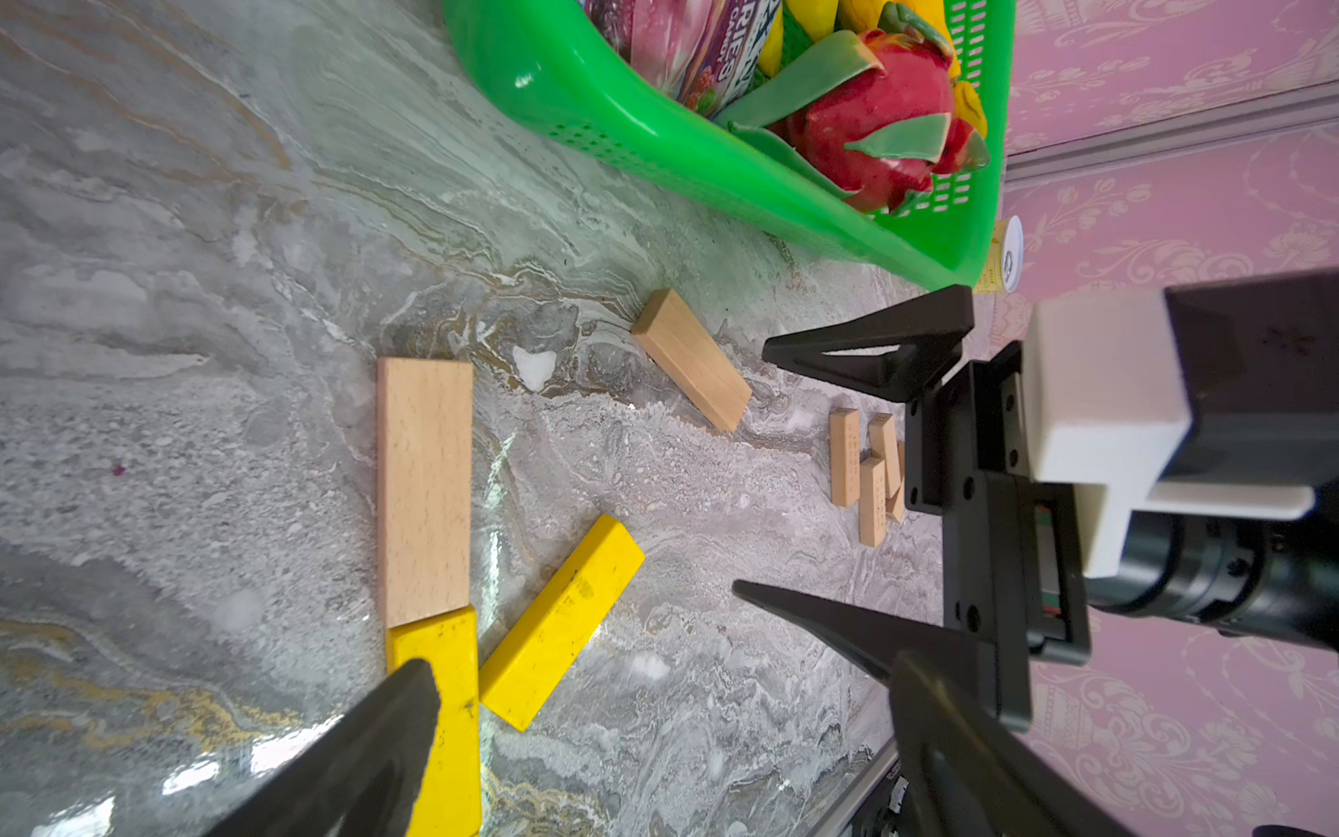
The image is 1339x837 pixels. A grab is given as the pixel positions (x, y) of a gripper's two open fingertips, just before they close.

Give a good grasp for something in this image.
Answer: [[665, 405], [714, 330]]

